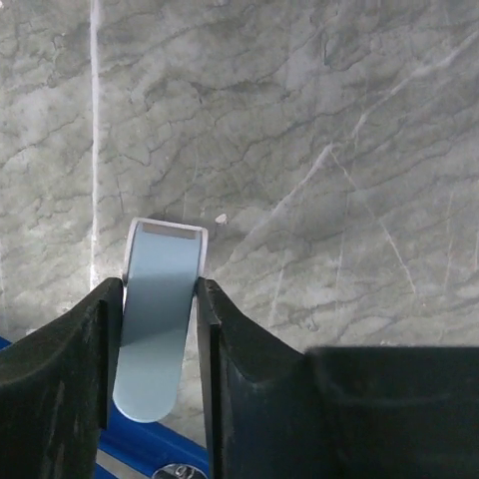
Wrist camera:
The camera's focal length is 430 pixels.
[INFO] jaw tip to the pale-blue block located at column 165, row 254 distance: 16 millimetres
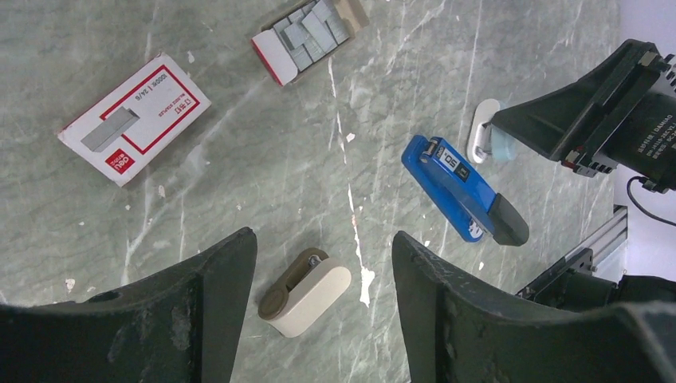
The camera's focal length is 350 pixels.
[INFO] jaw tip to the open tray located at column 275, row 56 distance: 131 millimetres
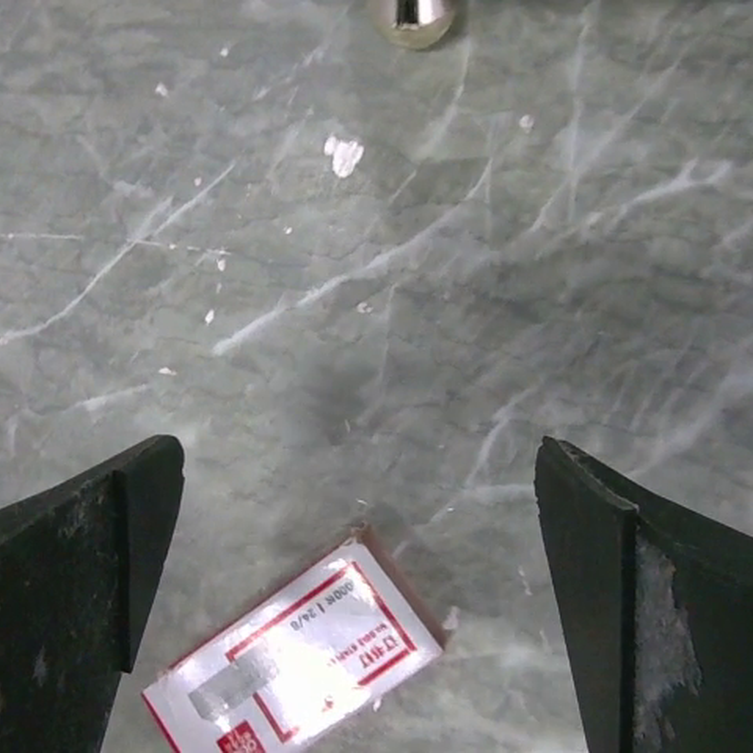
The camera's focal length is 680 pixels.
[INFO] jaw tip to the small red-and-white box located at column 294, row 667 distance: 64 millimetres
